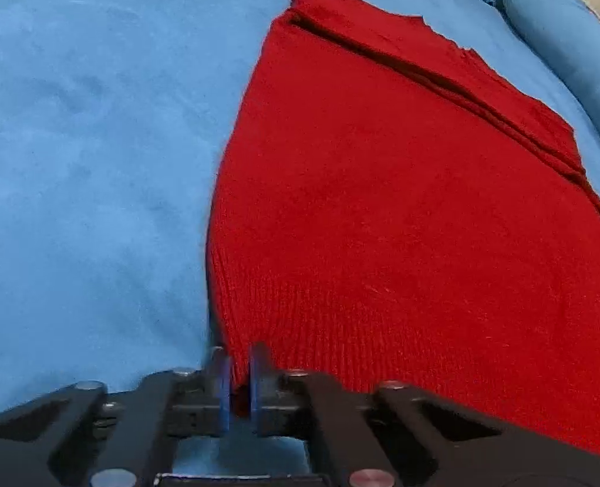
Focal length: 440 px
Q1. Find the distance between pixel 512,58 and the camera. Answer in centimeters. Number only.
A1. 72.2

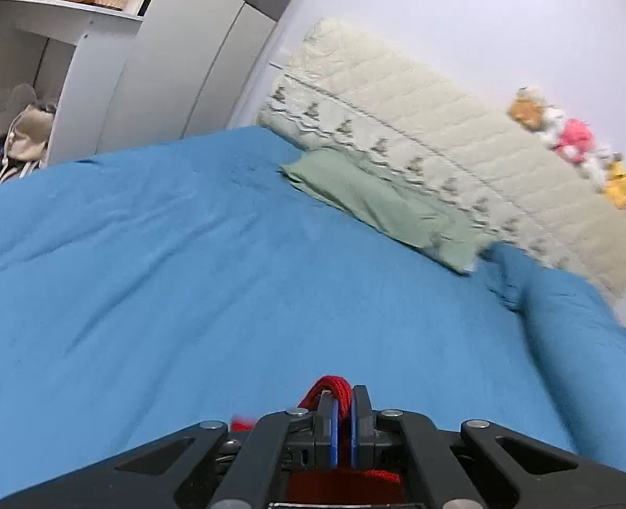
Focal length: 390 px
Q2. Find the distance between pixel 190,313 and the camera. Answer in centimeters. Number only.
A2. 48.9

